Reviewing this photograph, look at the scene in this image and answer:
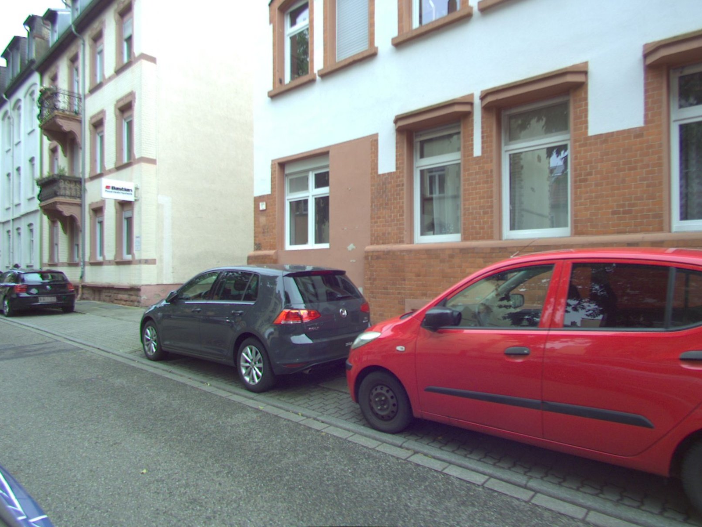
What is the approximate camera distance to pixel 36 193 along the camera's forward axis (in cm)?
2225

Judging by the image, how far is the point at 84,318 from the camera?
12.7m

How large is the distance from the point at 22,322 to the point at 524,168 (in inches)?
516

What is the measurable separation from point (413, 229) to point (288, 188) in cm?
361

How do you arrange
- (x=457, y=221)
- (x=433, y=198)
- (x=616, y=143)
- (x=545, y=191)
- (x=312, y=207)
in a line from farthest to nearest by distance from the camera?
(x=312, y=207), (x=433, y=198), (x=457, y=221), (x=545, y=191), (x=616, y=143)

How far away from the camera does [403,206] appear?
7.63 metres

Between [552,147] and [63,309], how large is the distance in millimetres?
14950

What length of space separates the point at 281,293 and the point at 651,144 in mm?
4756

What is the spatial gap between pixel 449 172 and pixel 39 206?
22.6m

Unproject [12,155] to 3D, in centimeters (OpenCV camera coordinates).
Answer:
(-2018, -624, 2602)

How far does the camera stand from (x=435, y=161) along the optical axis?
7535 millimetres

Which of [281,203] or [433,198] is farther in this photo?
[281,203]

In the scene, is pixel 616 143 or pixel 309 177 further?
pixel 309 177

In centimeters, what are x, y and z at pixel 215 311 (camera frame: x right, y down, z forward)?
(-169, 57, 545)

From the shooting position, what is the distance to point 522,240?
6199 mm

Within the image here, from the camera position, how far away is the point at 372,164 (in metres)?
8.11

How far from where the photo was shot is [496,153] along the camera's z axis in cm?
658

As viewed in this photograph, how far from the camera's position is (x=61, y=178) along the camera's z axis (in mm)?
17606

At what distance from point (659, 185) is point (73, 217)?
19873 millimetres

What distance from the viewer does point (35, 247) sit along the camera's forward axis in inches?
878

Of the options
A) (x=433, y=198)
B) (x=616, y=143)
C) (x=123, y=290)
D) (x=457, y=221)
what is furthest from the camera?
(x=123, y=290)

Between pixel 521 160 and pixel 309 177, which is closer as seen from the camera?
pixel 521 160

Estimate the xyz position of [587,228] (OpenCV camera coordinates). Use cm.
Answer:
(310, -45, 574)
